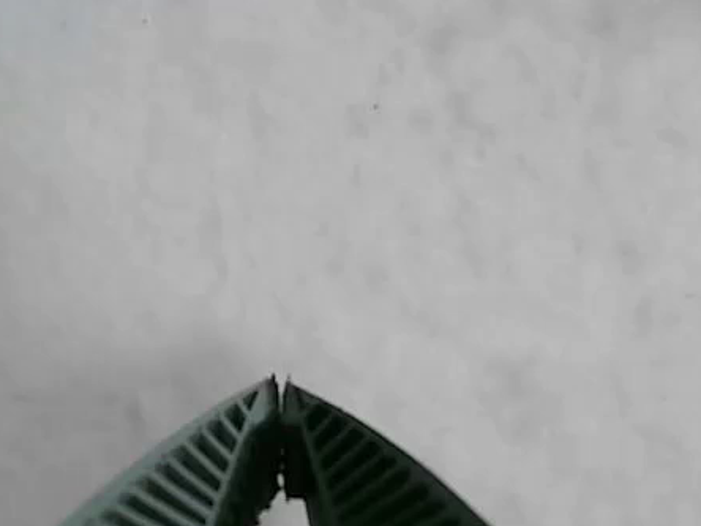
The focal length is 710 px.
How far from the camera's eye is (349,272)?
159 mm

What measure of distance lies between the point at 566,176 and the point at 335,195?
0.051 meters

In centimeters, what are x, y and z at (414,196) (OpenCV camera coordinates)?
(1.4, -1.5, 16.2)

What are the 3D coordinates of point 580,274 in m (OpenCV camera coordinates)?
(0.050, 0.002, 0.157)

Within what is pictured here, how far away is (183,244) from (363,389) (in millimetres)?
53

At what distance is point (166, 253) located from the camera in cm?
16.2

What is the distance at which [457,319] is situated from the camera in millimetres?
156

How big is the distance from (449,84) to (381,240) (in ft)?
0.132

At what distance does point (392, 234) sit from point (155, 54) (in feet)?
0.239

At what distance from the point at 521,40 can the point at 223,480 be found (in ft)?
0.397

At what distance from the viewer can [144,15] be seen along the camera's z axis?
0.570 ft

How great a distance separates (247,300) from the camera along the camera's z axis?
0.521 feet

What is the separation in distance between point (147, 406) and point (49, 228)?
0.158ft

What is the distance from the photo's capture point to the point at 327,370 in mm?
155

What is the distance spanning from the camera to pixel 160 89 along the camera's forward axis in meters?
0.170

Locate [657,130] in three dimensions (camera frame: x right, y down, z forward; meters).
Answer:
(0.068, -0.029, 0.162)

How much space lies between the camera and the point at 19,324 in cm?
16.0

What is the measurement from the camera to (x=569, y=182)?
16.1cm
